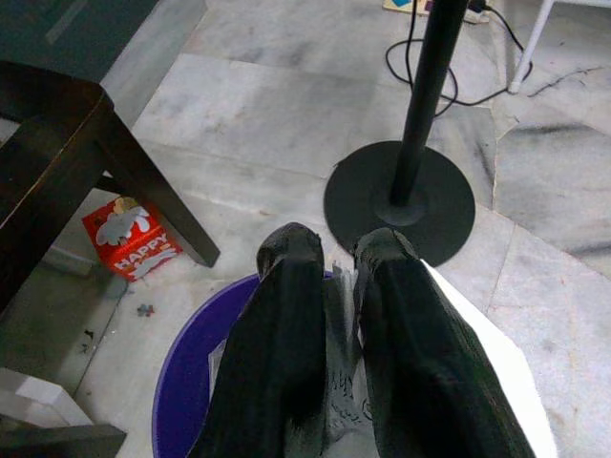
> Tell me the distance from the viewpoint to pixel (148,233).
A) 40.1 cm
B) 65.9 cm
B
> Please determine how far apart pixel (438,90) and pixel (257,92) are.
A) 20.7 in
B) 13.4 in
A
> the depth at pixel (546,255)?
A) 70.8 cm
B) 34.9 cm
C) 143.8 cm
A
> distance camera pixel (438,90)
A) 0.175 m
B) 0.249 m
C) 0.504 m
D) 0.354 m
C
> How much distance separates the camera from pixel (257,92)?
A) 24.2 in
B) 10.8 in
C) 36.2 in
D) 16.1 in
C
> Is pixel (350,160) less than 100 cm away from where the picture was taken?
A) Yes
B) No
A
